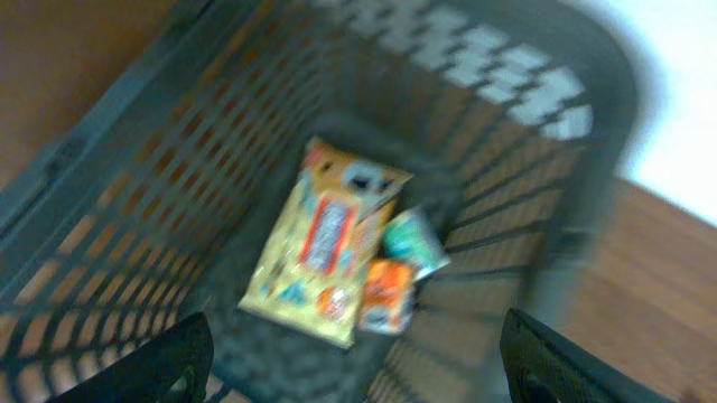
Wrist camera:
- Which would need the smaller protective sleeve, the teal packet @ x=411, y=244 or the yellow pack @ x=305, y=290?
= the teal packet
- Is the arm less likely to bump nearby things while moving the yellow pack than while moving the teal packet @ x=411, y=244?
= no
